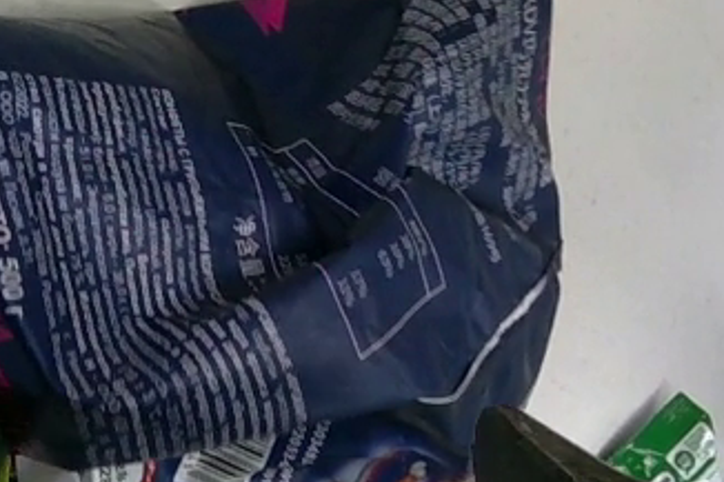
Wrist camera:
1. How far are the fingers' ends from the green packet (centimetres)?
34.9
